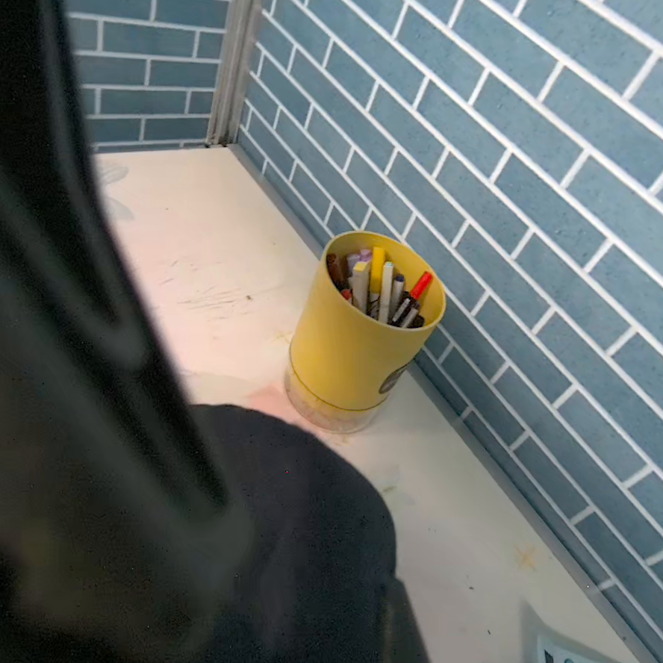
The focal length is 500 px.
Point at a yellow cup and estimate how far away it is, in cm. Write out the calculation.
Pixel: (353, 355)
Edge pixels: (307, 298), (405, 366)
Size in the image = √((405 - 307)² + (366 - 298)²) = 119 px
True size ≈ 10.3 cm
Depth = focal length × true size / size in the image = 500 × 10.3 / 119 = 43.3 cm
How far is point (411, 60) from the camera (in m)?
0.545
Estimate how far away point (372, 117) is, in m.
0.601
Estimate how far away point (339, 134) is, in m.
0.646
